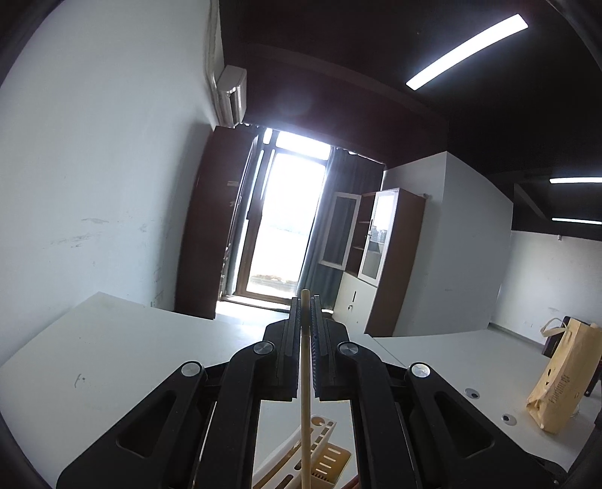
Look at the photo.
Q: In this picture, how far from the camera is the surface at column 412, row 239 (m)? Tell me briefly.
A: Maybe 2.3 m.
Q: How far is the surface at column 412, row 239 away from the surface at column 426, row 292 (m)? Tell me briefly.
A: My estimate is 0.6 m.
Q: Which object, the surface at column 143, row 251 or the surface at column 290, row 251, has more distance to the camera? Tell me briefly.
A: The surface at column 290, row 251, it's more distant.
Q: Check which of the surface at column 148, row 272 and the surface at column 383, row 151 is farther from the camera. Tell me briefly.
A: The surface at column 383, row 151 lies farther out.
